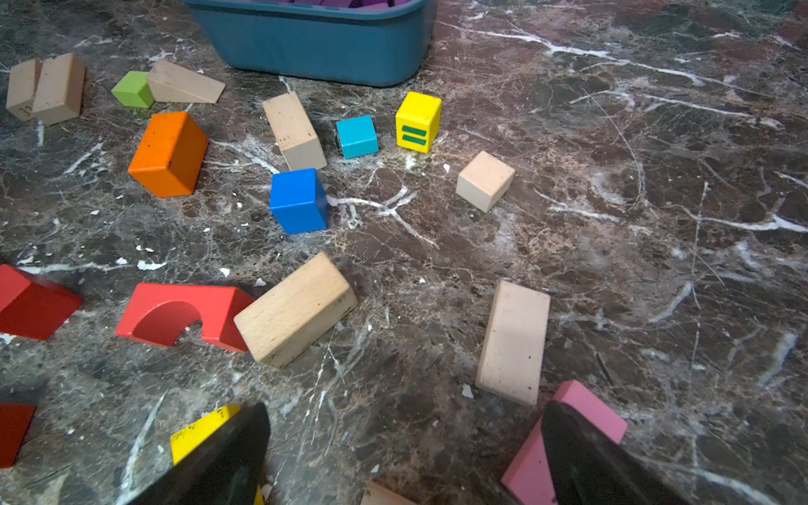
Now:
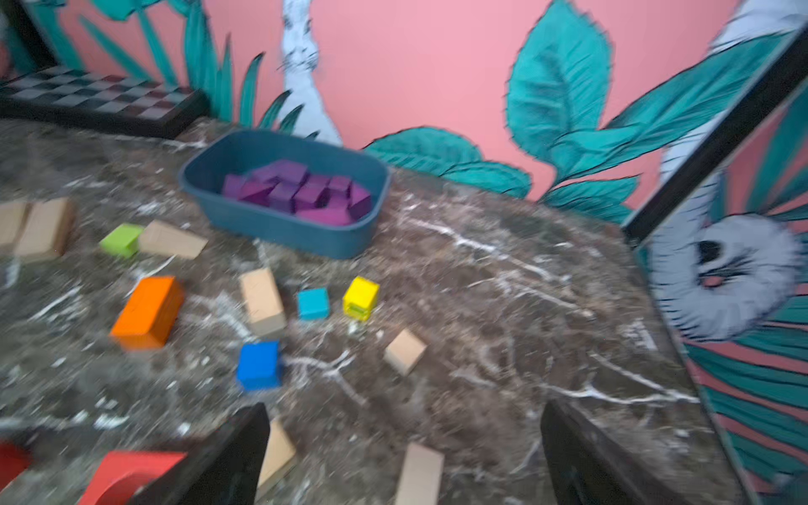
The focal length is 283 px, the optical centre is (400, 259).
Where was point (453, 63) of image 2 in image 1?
out of view
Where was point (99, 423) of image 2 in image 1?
[140, 267]
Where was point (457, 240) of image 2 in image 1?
[549, 48]
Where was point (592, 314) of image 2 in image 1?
[778, 124]
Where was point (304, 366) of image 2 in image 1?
[353, 207]
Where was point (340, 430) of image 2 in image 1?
[405, 272]
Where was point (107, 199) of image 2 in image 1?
[116, 54]
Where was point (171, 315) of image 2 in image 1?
[195, 160]
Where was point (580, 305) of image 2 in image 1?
[756, 113]
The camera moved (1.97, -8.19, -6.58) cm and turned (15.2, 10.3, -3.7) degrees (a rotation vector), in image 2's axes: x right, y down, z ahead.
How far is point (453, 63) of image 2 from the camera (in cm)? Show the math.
Same point in image 1: out of view, so can't triangulate
Depth by eye ≈ 44.4 cm
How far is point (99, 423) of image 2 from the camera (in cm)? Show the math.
Same point in image 1: (140, 267)
Lens distortion: small, but non-square pixels can throw off triangulation
Depth by eye ≈ 22.7 cm
